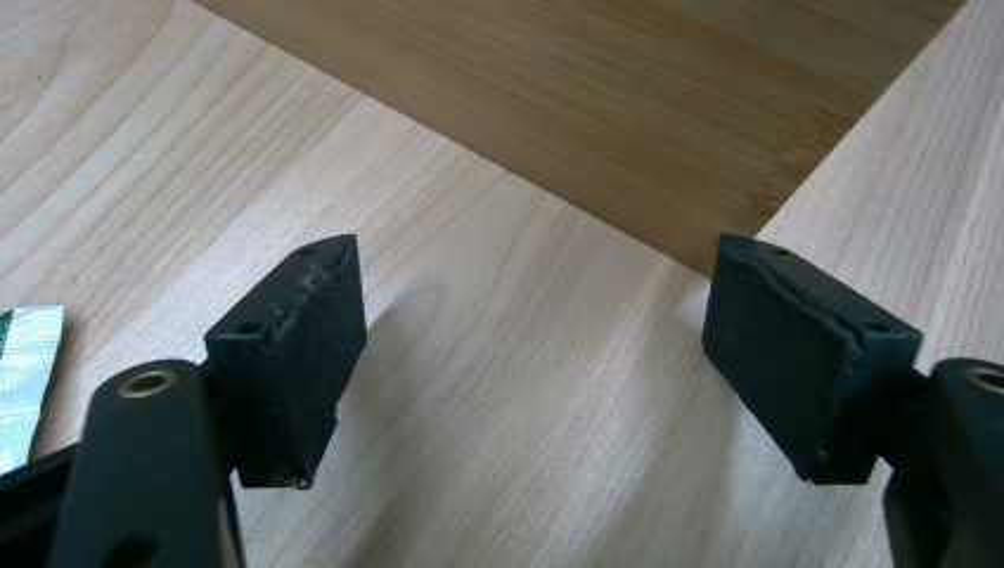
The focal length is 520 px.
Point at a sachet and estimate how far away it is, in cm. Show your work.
Position in the image: (27, 365)
Endpoints: (31, 308), (31, 448)
Size in the image = 448 − 308 = 140 px
Real size ≈ 2.7 cm
Depth = focal length × real size ÷ size in the image = 520 × 2.7 ÷ 140 = 10.0 cm
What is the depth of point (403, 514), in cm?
8.9
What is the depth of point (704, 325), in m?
0.10
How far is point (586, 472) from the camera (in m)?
0.09
